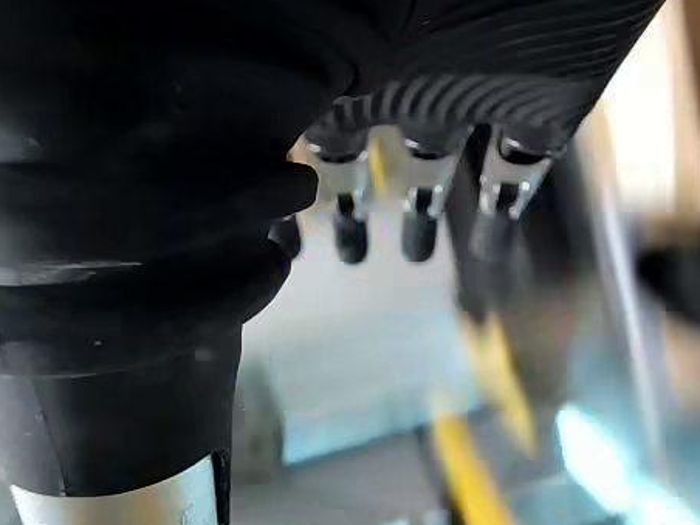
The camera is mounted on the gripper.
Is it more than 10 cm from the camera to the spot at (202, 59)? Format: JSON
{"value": false}
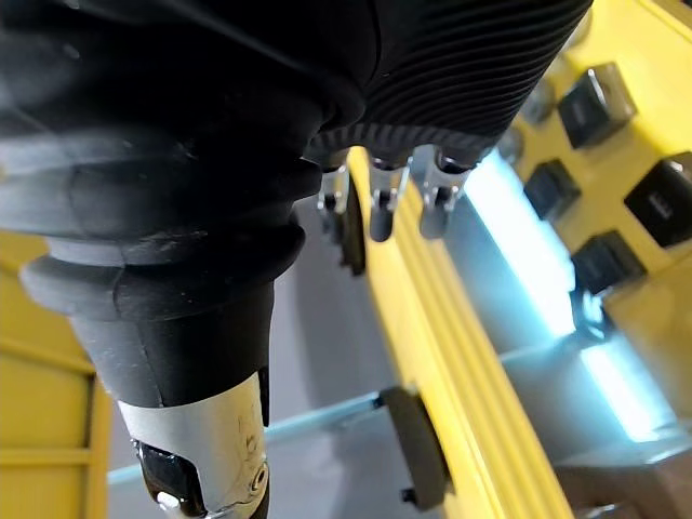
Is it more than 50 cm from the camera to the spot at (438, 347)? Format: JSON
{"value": false}
